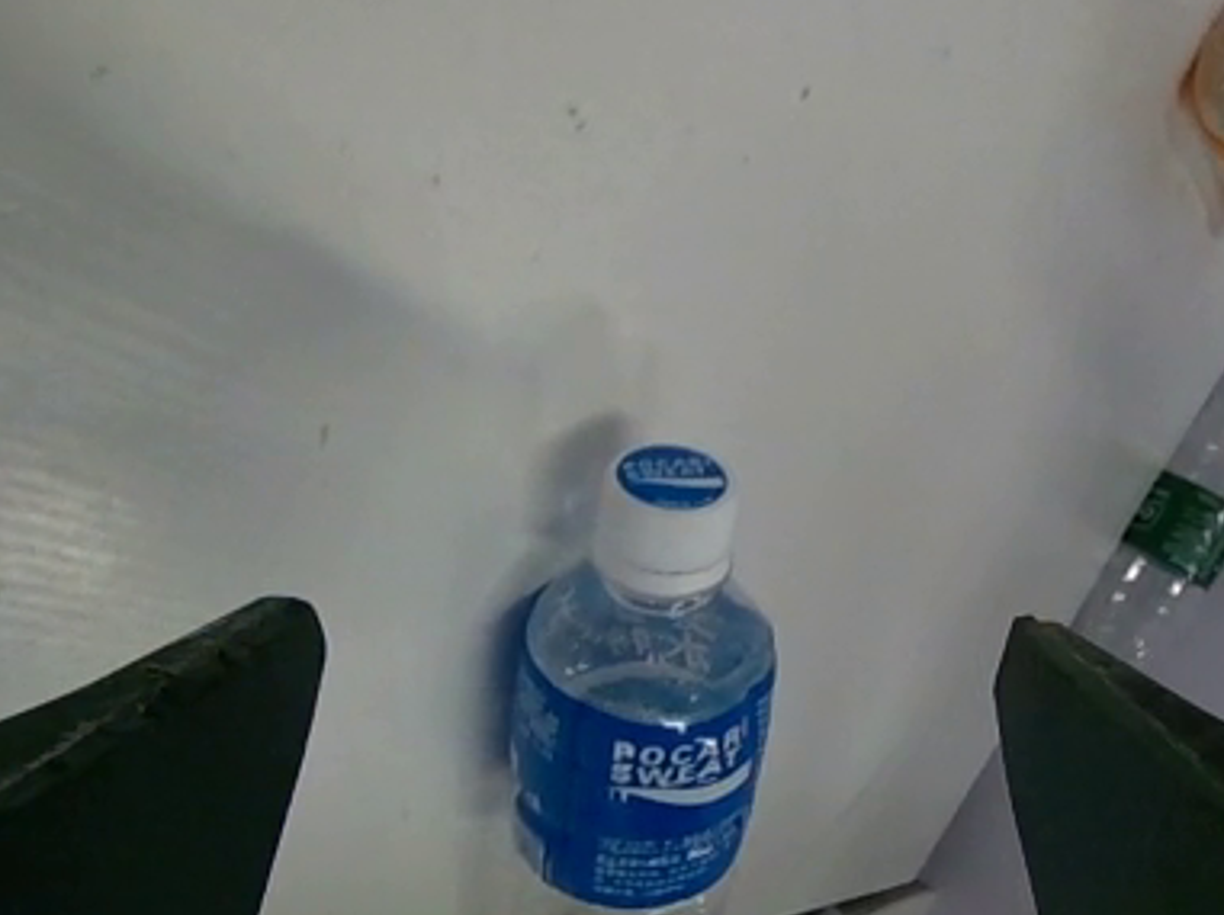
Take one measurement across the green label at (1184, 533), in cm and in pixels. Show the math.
Physical span ≈ 5.5 cm
Edges: (1164, 567), (1209, 493)
Span in the image = √((1209 − 1164)² + (567 − 493)²) = 87 px
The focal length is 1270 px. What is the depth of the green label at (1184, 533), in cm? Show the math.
Distance from the camera = focal length × physical span ÷ span in the image = 1270 × 5.5 ÷ 87 = 80.3 cm
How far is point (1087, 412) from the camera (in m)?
0.62
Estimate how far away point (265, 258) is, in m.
0.20
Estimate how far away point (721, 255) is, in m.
0.30
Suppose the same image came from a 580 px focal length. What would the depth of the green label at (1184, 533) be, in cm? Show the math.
Distance from the camera = focal length × physical span ÷ span in the image = 580 × 5.5 ÷ 87 = 36.7 cm
